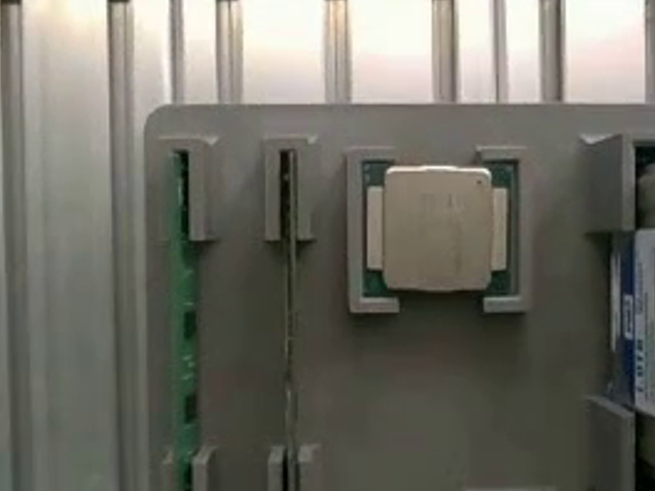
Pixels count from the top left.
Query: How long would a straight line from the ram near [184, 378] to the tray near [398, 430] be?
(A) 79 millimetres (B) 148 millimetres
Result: (A)
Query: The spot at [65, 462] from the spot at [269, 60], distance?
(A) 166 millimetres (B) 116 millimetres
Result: (A)
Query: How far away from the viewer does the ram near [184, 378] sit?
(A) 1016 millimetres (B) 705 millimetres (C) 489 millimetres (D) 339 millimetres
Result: (D)
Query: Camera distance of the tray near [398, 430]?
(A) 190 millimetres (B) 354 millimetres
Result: (B)
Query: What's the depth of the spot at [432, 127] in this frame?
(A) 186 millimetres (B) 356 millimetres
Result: (B)
